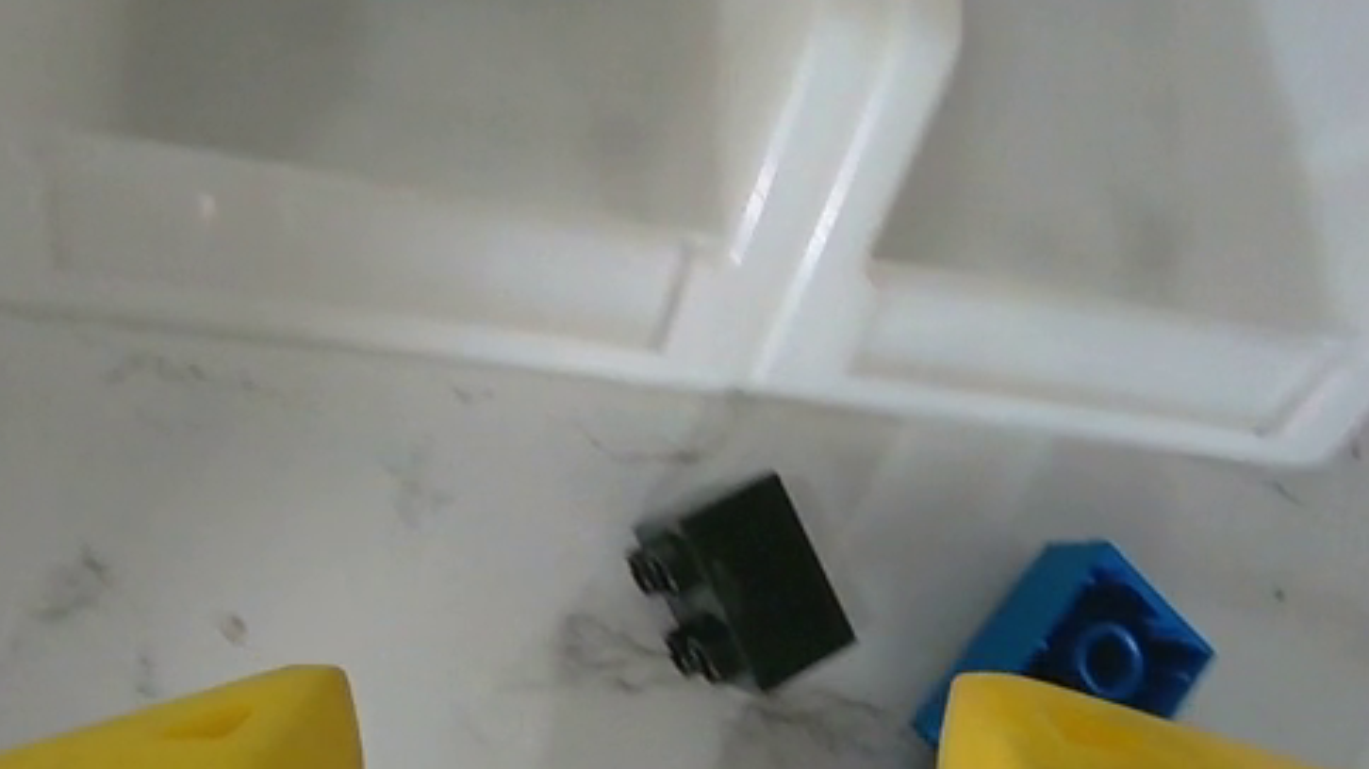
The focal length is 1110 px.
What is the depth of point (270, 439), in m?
0.194
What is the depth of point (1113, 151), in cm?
24.8
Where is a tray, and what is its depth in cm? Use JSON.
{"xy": [816, 318], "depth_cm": 17.5}
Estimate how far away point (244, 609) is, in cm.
18.8
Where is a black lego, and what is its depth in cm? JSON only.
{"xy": [745, 580], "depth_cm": 17.9}
